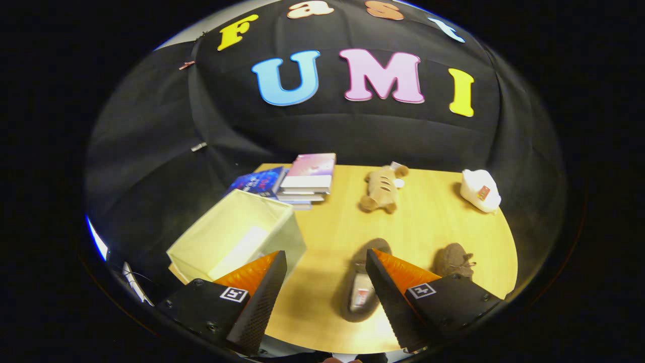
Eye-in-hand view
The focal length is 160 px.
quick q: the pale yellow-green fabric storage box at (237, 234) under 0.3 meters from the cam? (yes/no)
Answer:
No.
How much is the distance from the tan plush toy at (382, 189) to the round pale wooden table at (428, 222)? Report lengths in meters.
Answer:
0.192 meters.
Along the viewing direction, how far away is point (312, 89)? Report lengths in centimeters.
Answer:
59.8 centimeters.
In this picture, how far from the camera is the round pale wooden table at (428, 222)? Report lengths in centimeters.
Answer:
43.0 centimeters.
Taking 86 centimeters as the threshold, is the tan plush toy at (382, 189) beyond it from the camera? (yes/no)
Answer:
No.
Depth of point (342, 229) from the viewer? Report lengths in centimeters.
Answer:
46.4 centimeters.
